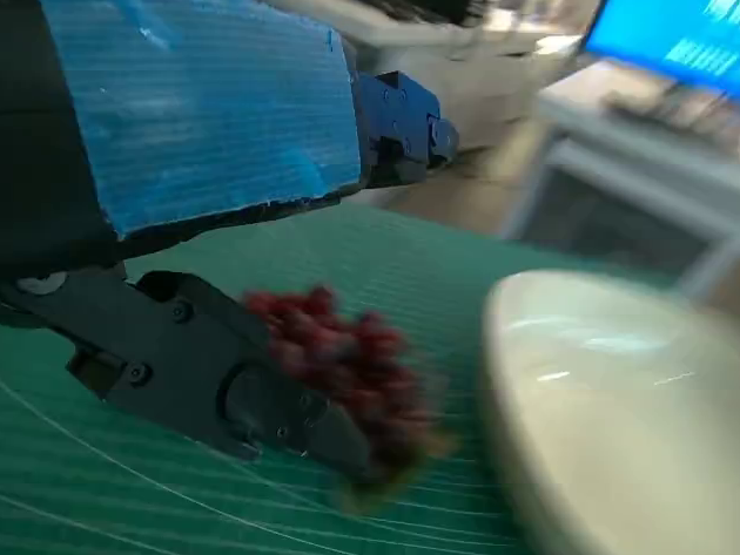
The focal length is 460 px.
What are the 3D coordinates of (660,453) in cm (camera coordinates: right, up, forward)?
(19.3, -11.7, 30.2)

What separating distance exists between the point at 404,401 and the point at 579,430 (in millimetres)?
140

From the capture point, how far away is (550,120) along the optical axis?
4.221 ft

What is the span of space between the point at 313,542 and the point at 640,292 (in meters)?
0.315

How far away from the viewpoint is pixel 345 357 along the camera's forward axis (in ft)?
0.759

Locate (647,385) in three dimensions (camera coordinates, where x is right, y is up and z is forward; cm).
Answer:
(21.2, -8.3, 34.9)

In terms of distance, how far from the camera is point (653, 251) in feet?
5.168

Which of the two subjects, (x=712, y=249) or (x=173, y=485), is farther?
(x=712, y=249)

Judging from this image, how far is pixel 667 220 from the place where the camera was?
4.937 feet

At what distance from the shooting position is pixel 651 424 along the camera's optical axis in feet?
1.052

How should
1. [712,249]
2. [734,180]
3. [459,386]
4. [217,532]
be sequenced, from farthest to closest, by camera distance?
[712,249] → [734,180] → [459,386] → [217,532]

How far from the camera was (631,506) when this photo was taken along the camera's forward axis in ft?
0.863

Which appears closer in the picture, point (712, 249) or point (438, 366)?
point (438, 366)

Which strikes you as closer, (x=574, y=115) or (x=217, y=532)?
(x=217, y=532)

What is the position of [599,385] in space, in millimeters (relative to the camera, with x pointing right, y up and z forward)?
(170, -80, 339)

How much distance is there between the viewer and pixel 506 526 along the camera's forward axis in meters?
0.230

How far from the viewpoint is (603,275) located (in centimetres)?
50.2

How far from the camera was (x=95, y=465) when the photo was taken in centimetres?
20.0

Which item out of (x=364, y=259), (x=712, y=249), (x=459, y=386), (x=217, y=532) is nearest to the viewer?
(x=217, y=532)

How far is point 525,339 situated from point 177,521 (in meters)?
0.255

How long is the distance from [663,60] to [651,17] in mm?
116

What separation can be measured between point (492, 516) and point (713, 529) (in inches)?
5.65

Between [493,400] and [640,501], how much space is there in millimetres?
113
